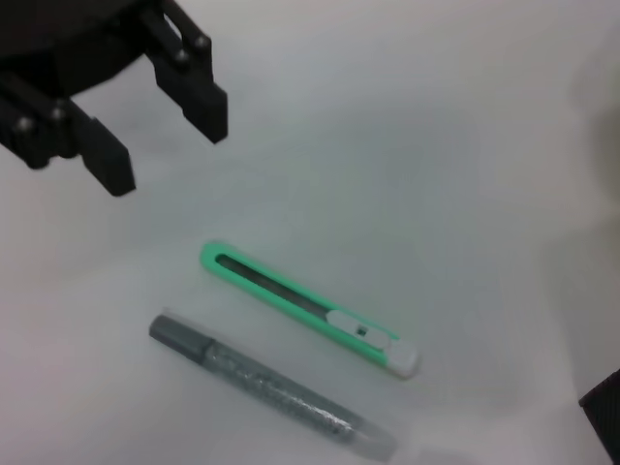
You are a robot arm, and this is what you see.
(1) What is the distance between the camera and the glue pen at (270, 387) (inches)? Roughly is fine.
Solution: About 11 inches.
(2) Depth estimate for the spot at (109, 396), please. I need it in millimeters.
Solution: It's about 288 millimeters away.
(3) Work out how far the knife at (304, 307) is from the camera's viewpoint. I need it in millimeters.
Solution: 296 millimeters, roughly.
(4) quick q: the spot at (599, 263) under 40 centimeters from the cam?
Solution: yes
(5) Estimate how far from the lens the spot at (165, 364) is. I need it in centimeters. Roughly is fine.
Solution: Close to 29 centimeters.
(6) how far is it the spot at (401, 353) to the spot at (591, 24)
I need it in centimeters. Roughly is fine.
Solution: Roughly 27 centimeters in a straight line.
